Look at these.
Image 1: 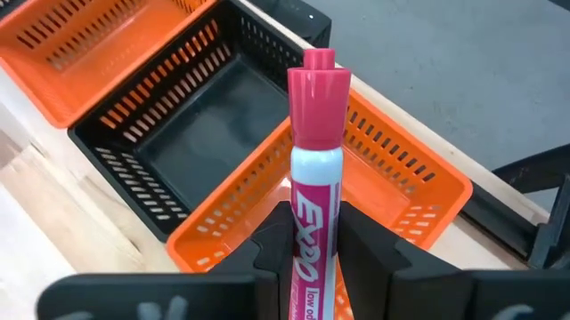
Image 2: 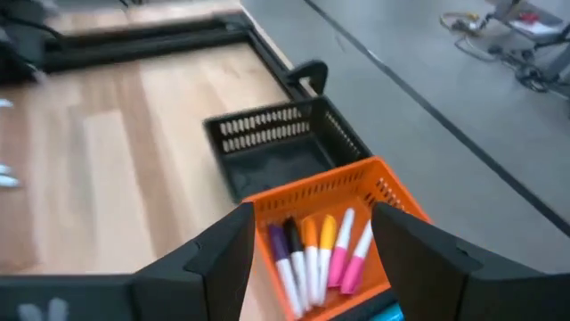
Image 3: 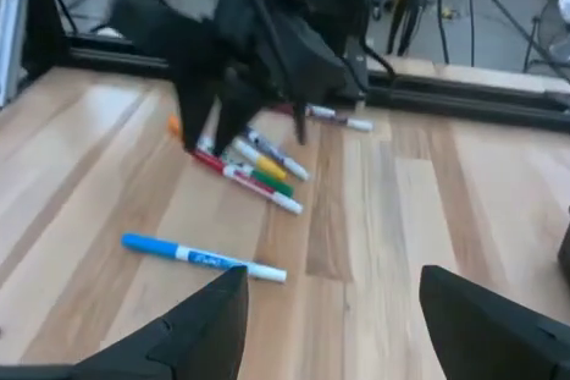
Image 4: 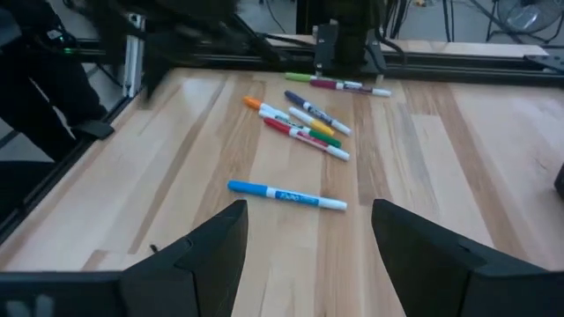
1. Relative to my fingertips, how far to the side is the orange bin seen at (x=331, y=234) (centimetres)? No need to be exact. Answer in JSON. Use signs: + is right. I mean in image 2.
{"right_cm": 3}
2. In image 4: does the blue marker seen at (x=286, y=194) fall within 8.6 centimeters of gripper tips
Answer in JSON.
{"estimate": false}
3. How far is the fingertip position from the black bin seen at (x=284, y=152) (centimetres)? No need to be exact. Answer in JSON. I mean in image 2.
{"estimate_cm": 26}
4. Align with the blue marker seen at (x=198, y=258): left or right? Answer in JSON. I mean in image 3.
{"estimate": "left"}
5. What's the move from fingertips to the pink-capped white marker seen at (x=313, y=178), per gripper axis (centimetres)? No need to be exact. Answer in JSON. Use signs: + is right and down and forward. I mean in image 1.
{"right_cm": 0, "down_cm": -2, "forward_cm": -2}
